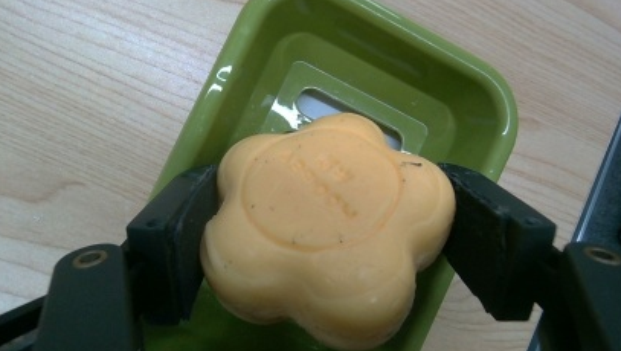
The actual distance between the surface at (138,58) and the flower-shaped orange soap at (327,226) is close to 10 centimeters.
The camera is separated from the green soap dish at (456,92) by 12 centimeters.
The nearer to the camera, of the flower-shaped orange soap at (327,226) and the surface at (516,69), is the flower-shaped orange soap at (327,226).
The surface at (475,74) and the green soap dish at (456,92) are 1 centimeter apart.
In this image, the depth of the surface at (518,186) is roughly 14 centimeters.
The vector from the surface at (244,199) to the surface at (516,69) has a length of 13 centimeters.
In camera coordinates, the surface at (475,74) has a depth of 10 centimeters.
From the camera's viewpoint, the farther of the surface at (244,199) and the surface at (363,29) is the surface at (363,29).
